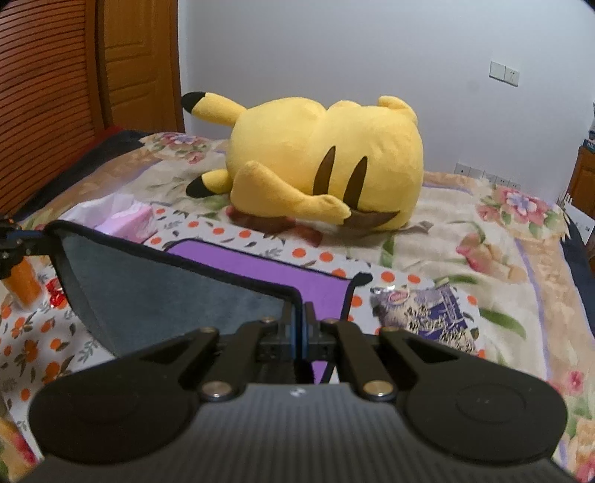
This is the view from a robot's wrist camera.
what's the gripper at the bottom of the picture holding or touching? a dark-edged grey cloth
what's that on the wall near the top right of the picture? it's a white light switch panel.
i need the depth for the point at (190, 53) 1.454m.
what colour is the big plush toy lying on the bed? it's yellow with some black and brown markings.
